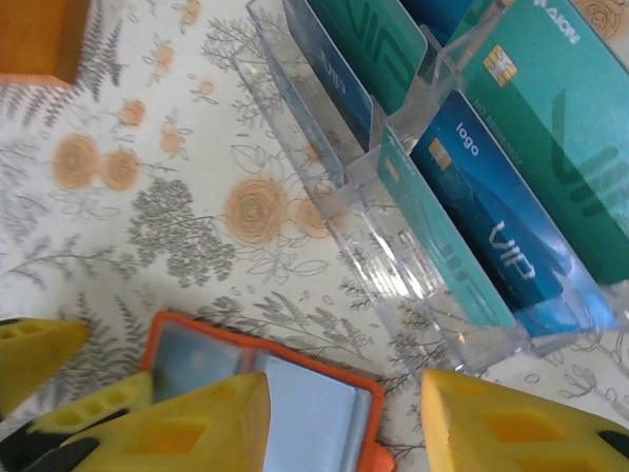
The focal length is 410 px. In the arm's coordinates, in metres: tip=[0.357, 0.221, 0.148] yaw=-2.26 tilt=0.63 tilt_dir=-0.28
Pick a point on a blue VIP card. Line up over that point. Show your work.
Blue VIP card: pixel (495, 230)
Where the gripper would land: (412, 330)
Gap right in the image: about 0.039 m
Gap up in the image: about 0.042 m
Image right, in the arm's axes = (cos(yaw), sin(yaw)) = (cos(-2.26), sin(-2.26)) = (-0.636, -0.772)
Image up, in the arm's axes = (-sin(yaw), cos(yaw)) = (0.772, -0.636)
Move = gap right * image right + gap up * image up = 0.039 * (-0.636, -0.772) + 0.042 * (0.772, -0.636) = (0.008, -0.057) m
New position = tip + move = (0.357, 0.221) + (0.008, -0.057) = (0.365, 0.164) m
Length of the move = sqrt(0.008^2 + (-0.057)^2) = 0.058 m
Lined up before the move (within 0.02 m)? 0.058 >= 0.02, so no
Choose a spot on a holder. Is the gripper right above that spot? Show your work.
Holder: pixel (317, 412)
Where the gripper would land: (412, 330)
Gap right in the image: about -0.052 m
Gap up in the image: about -0.043 m
Image right, in the arm's axes = (cos(yaw), sin(yaw)) = (cos(-2.26), sin(-2.26)) = (-0.636, -0.772)
Image up, in the arm's axes = (-sin(yaw), cos(yaw)) = (0.772, -0.636)
Move = gap right * image right + gap up * image up = -0.052 * (-0.636, -0.772) + (-0.043) * (0.772, -0.636) = (0.000, 0.067) m
New position = tip + move = (0.357, 0.221) + (0.000, 0.067) = (0.357, 0.288) m
Length of the move = sqrt(0.000^2 + 0.067^2) = 0.067 m
Lined up (within 0.02 m)? 0.067 >= 0.02, so no
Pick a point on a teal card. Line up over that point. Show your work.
Teal card: pixel (570, 139)
Where the gripper would land: (412, 330)
Gap right in the image: about 0.060 m
Gap up in the image: about 0.065 m
Image right, in the arm's axes = (cos(yaw), sin(yaw)) = (cos(-2.26), sin(-2.26)) = (-0.636, -0.772)
Image up, in the arm's axes = (-sin(yaw), cos(yaw)) = (0.772, -0.636)
Move = gap right * image right + gap up * image up = 0.060 * (-0.636, -0.772) + 0.065 * (0.772, -0.636) = (0.012, -0.088) m
New position = tip + move = (0.357, 0.221) + (0.012, -0.088) = (0.369, 0.133) m
Length of the move = sqrt(0.012^2 + (-0.088)^2) = 0.089 m
Lined up before the move (within 0.02 m)? 0.089 >= 0.02, so no
